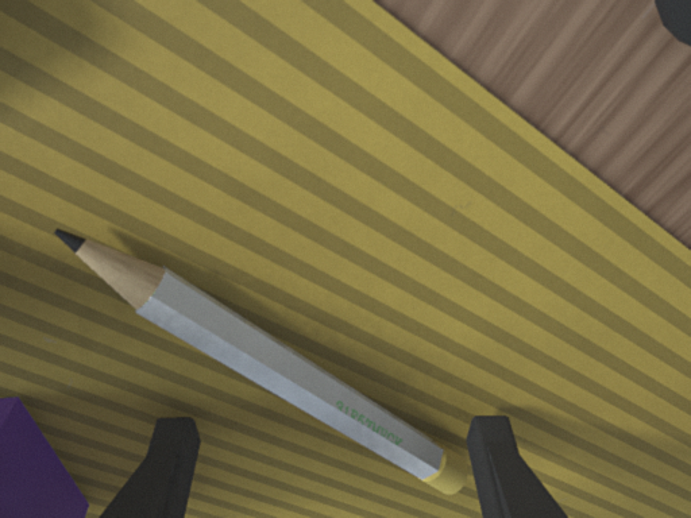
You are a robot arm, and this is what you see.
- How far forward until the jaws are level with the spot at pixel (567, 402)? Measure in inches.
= 0.2
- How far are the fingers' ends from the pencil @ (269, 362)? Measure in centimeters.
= 3.1
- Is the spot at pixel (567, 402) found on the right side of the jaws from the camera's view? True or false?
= true
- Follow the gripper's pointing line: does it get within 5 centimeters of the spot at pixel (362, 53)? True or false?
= false
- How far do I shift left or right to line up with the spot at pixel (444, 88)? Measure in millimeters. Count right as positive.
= 18
